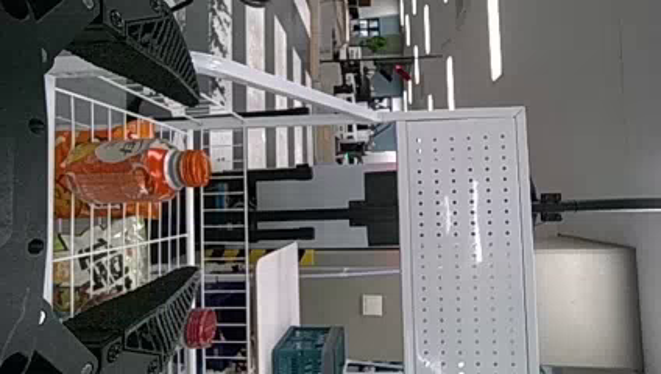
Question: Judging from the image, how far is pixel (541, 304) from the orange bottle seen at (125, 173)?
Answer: 2.303m

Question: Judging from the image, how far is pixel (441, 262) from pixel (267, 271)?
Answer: 0.895m

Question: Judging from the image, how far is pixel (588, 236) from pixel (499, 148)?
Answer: 2.345m

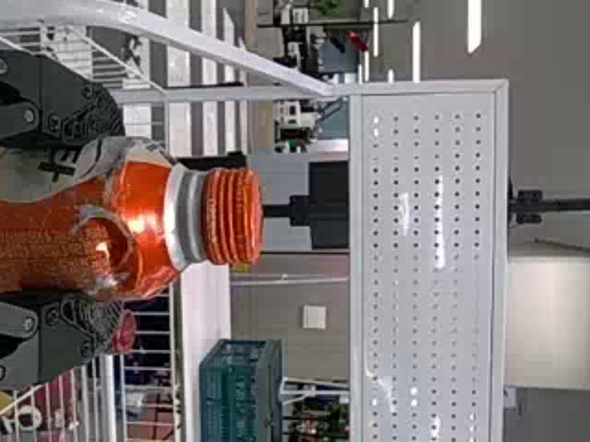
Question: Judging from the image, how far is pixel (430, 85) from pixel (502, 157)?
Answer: 0.126m

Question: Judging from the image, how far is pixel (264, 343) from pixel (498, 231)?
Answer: 1.236m

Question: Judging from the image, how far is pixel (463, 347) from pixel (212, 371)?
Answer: 0.994m

